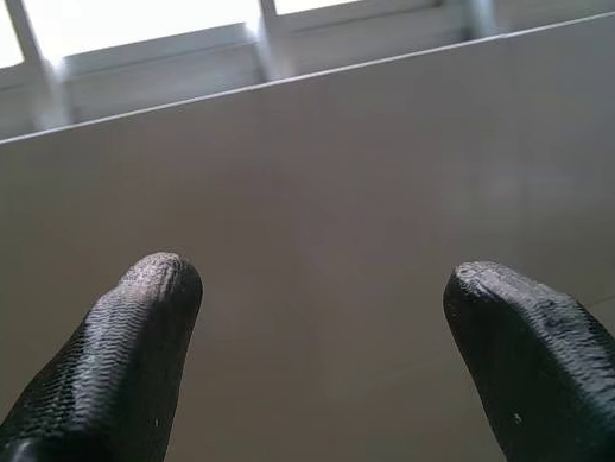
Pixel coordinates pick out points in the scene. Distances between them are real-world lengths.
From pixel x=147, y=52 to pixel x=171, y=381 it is 0.357 m.
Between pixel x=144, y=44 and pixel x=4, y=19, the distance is 0.096 m.
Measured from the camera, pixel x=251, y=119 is 0.321 m away.
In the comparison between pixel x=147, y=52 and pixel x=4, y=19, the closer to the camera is pixel x=4, y=19.
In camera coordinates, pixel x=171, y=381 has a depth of 0.083 m.
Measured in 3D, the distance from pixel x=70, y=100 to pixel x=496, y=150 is 0.331 m.
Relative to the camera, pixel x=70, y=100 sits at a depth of 0.368 m.
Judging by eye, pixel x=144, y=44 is 0.379 m from the camera.
